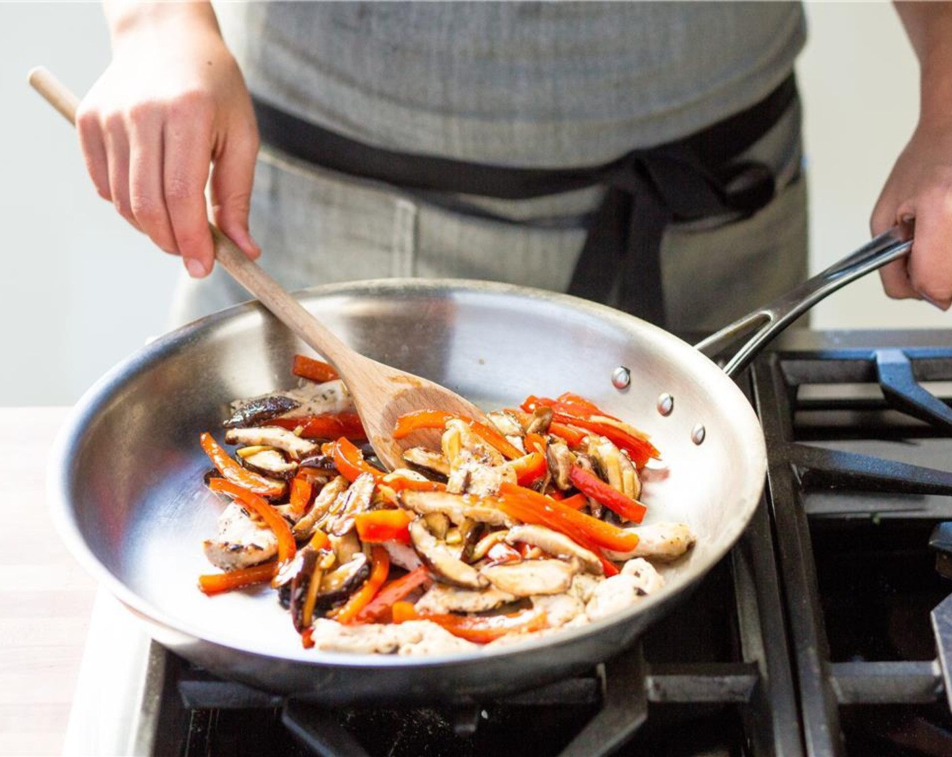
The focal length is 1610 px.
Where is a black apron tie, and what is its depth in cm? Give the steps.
Pixel: (623, 203)
Edges: (265, 142), (763, 203)
Apparent size = √((763 − 265)² + (203 − 142)²) = 502 px
Real size ≈ 27.9 cm
Depth = focal length × real size / apparent size = 1610 × 27.9 / 502 = 89.5 cm
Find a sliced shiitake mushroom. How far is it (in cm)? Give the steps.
Pixel: (554, 545)
Edges: (509, 528), (604, 568)
Apparent size = √((604 − 509)² + (568 − 528)²) = 103 px
Real size ≈ 4.1 cm
Depth = focal length × real size / apparent size = 1610 × 4.1 / 103 = 64.1 cm
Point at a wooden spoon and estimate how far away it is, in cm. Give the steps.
Pixel: (349, 363)
Edges: (32, 74), (436, 444)
Apparent size = √((436 − 32)² + (444 − 74)²) = 548 px
Real size ≈ 25.1 cm
Depth = focal length × real size / apparent size = 1610 × 25.1 / 548 = 73.7 cm
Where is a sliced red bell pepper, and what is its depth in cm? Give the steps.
Pixel: (479, 624)
Edges: (393, 616), (548, 626)
Apparent size = √((548 − 393)² + (626 − 616)²) = 155 px
Real size ≈ 6.0 cm
Depth = focal length × real size / apparent size = 1610 × 6.0 / 155 = 62.3 cm
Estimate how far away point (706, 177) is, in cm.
89.8
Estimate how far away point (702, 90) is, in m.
0.90
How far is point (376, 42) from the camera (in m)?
0.87
